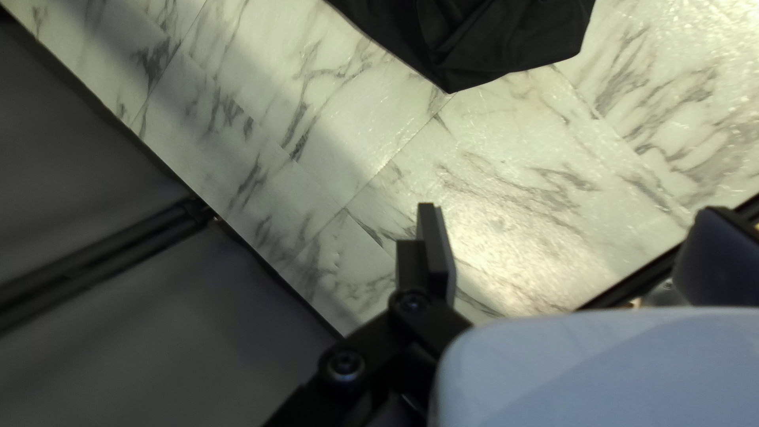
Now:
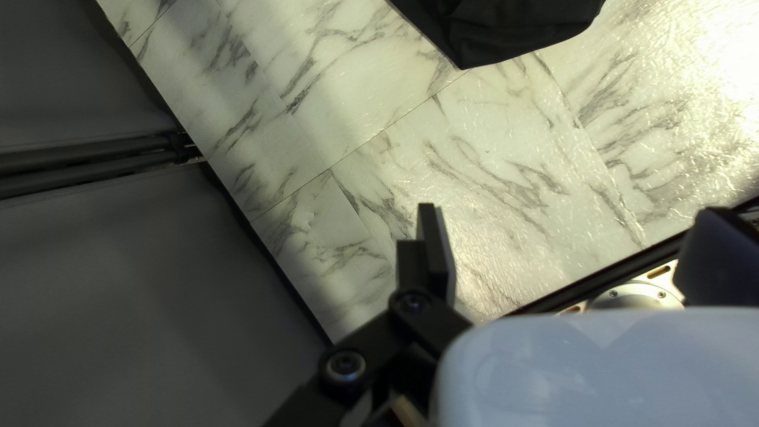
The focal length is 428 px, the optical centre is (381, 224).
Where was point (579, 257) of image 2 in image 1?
[624, 252]
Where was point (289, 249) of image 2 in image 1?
[322, 292]
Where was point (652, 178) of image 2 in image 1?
[691, 156]
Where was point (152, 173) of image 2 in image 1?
[175, 249]
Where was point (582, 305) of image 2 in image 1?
[637, 301]
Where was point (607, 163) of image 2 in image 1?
[637, 149]
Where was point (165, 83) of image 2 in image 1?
[170, 154]
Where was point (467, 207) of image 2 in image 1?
[492, 221]
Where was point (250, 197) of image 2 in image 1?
[273, 248]
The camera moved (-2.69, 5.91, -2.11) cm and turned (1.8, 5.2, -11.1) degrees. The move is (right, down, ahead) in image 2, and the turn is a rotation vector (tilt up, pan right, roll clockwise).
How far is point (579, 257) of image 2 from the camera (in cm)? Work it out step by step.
Match in image 1: (624, 252)
Lens distortion: small
Corrected for the turn = (624, 252) rotated by (-1.8, -5.2, 11.1) degrees = (565, 305)
Disparity in y = 305 - 257 = 48 px
Pixels from centre = 305 - 224 = 81 px
Depth = (focal length * move down - pixels from centre * move ahead) / disparity = (428 * 5.91 - 81 * (-2.11)) / 48 = (2529.48 - (-170.91)) / 48 = 2700.39 / 48 = 56.3 cm
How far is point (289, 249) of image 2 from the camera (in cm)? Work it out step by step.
Match in image 1: (322, 292)
Lens distortion: small
Corrected for the turn = (322, 292) rotated by (-1.8, -5.2, 11.1) degrees = (268, 290)
Disparity in y = 290 - 249 = 41 px
Pixels from centre = 290 - 224 = 66 px
Depth = (focal length * move down - pixels from centre * move ahead) / disparity = (428 * 5.91 - 66 * (-2.11)) / 41 = (2529.48 - (-139.26)) / 41 = 2668.74 / 41 = 65.1 cm
